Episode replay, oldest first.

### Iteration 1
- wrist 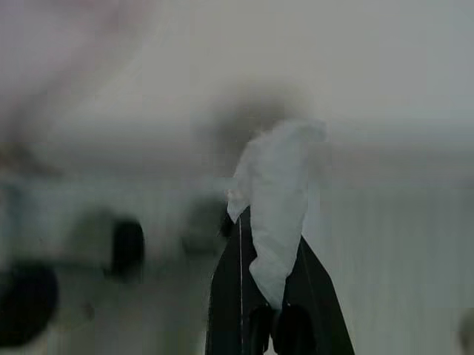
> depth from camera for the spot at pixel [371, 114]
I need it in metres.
About 0.225 meters
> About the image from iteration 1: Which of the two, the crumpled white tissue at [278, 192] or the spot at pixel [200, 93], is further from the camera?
The spot at pixel [200, 93]
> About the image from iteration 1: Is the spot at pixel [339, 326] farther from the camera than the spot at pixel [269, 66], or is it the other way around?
The spot at pixel [269, 66]

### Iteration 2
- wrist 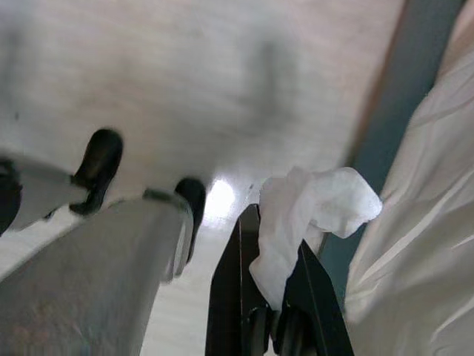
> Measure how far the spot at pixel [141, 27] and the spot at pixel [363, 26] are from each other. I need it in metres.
About 0.445 meters
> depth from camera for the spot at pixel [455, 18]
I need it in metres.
About 0.358 meters
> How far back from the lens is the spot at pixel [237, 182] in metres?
About 0.632 meters
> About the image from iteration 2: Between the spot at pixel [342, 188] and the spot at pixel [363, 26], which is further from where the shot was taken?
The spot at pixel [363, 26]
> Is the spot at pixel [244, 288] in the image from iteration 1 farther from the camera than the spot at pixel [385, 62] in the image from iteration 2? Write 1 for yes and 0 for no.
0
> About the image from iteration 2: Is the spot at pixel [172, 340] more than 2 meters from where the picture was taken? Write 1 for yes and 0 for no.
0
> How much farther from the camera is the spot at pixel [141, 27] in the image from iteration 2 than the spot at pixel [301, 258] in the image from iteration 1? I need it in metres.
0.510 meters
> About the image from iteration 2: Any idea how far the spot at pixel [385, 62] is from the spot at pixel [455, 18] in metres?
About 0.265 meters
